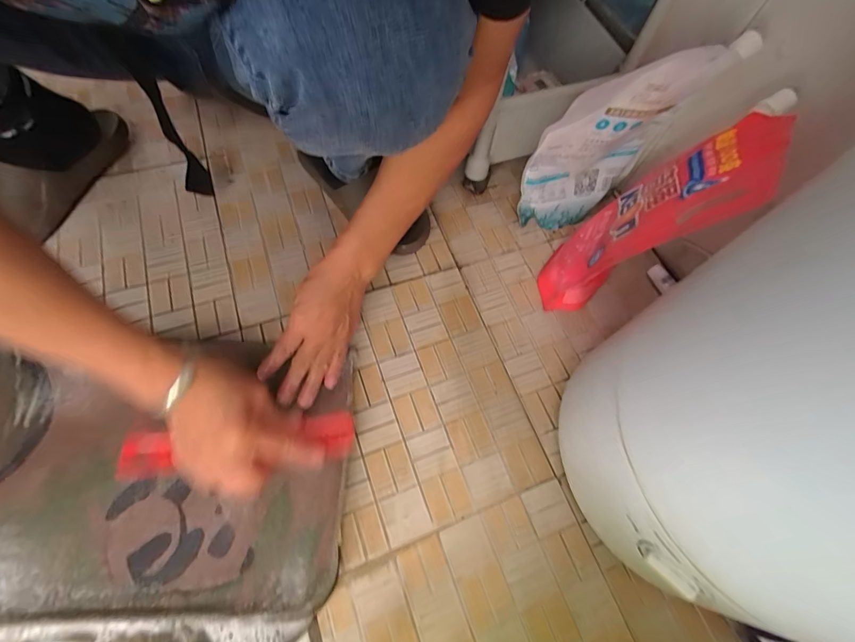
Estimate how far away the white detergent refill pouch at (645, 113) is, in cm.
46.0
